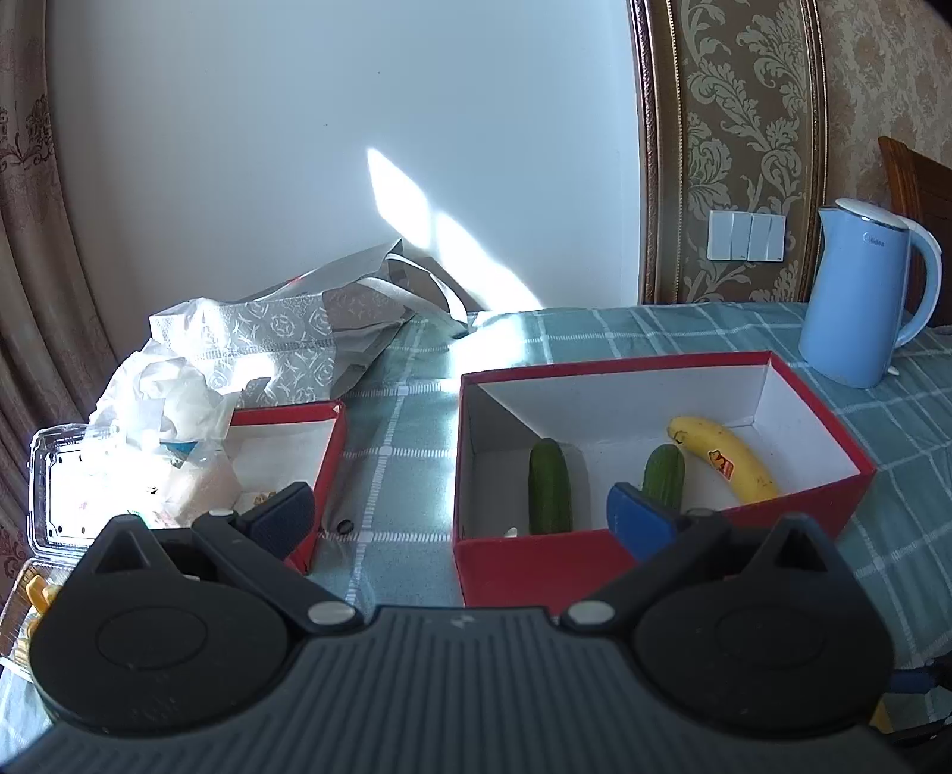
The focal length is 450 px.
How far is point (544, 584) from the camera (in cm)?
24.7
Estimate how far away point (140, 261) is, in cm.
80.0
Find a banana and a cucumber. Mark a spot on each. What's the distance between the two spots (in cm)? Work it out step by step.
Banana: pixel (702, 436), depth ≈ 36.3 cm
Cucumber: pixel (550, 490), depth ≈ 33.2 cm
Gap in the image plane ≈ 15.6 cm
Depth gap = 36.3 - 33.2 = 3.1 cm
Straight-line distance = sqrt(gap in the image plane^2 + depth gap^2) = sqrt(15.6^2 + 3.1^2) = 15.9 cm
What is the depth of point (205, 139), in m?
0.669
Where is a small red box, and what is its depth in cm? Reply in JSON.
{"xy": [610, 412], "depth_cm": 39.6}
